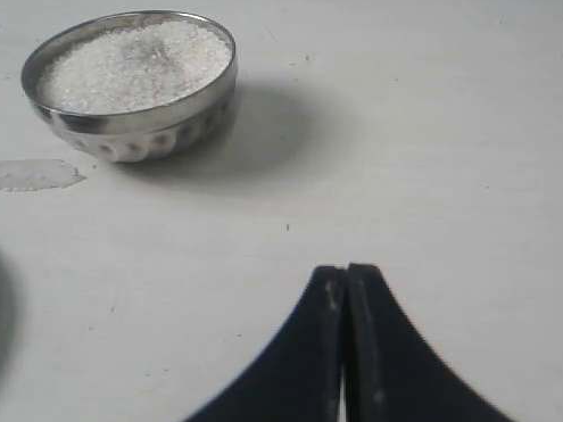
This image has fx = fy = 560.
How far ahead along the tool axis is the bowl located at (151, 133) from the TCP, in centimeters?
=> 23.4
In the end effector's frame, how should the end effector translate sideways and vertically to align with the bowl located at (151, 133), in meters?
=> 0.121 left; 0.039 down
